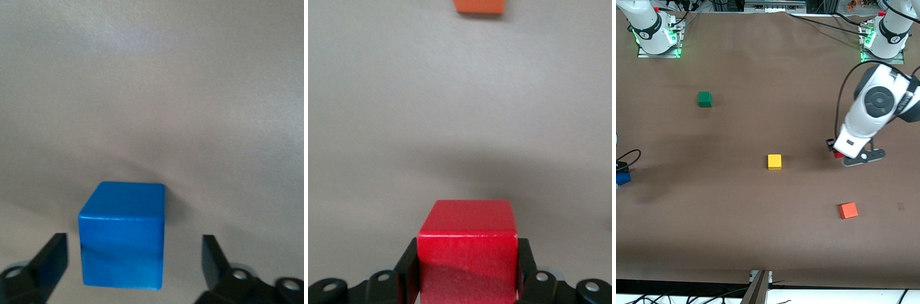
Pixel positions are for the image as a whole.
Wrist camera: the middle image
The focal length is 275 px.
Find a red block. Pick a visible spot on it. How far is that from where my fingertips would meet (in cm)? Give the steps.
Where the fingertips would meet: pixel (469, 252), depth ≈ 16.4 cm
Red block: pixel (467, 252), depth ≈ 13.5 cm
Forward = object depth - fingertip depth = 13.5 - 16.4 = -2.9 cm
Right of the fingertips ≈ 0.1 cm
Down from the fingertips ≈ -1.1 cm
Distance = √(forward² + right² + down²) = √((-2.9)² + 0.1² + (-1.1)²) = 3.1 cm
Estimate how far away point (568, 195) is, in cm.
31.0
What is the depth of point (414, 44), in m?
0.29
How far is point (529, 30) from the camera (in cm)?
28.3
